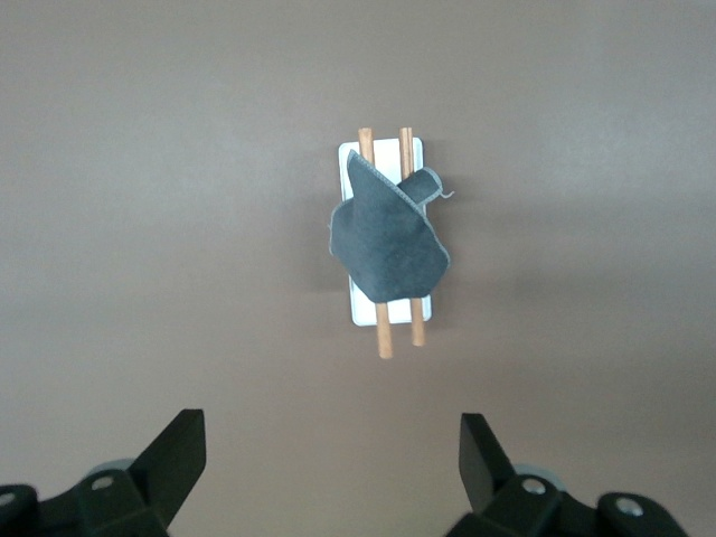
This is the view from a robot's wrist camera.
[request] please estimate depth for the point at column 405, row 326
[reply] 59.9 cm.
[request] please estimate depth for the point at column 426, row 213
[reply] 57.1 cm.
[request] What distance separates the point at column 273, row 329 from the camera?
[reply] 60.5 cm.
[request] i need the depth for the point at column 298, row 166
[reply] 56.5 cm.
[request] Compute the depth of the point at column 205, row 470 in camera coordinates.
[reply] 64.5 cm.
